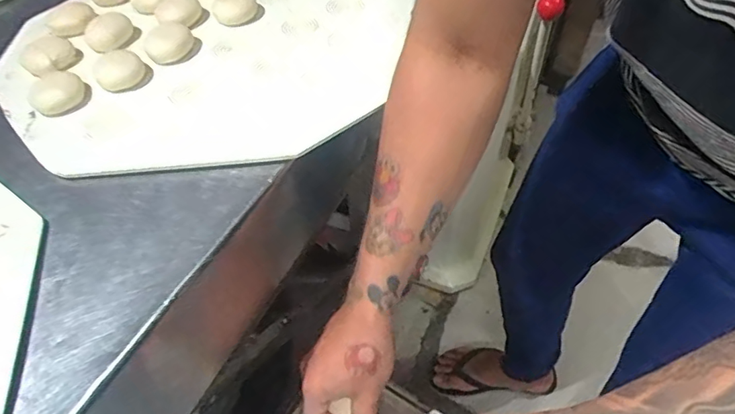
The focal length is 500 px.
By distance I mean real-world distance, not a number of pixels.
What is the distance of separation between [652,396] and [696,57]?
210 mm

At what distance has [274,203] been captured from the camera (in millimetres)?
419

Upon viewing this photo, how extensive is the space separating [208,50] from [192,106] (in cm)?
6.6

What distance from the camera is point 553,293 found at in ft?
2.52

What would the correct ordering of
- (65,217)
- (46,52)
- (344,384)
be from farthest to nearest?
(46,52), (344,384), (65,217)

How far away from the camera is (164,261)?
1.189ft

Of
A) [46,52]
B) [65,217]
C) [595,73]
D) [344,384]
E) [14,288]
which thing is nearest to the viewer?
[14,288]

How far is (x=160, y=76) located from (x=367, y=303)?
304mm

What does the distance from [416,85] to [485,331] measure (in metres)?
0.90

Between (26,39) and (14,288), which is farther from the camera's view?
(26,39)

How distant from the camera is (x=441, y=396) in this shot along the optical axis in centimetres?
108.0

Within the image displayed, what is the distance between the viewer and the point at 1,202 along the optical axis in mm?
392

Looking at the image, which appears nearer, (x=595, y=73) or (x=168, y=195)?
(x=168, y=195)

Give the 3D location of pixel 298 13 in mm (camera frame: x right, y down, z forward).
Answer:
(-78, -221, 565)

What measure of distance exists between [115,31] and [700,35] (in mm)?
518

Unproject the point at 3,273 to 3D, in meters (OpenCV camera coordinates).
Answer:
(-0.260, 0.048, 0.354)

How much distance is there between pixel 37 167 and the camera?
0.42 meters

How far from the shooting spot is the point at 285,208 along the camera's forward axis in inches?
17.12

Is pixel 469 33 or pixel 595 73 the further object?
pixel 595 73

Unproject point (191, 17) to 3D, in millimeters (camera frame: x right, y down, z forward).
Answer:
(-191, -207, 541)

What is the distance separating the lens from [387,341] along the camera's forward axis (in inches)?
17.15

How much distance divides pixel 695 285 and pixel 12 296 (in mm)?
647

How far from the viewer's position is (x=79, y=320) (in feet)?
1.09
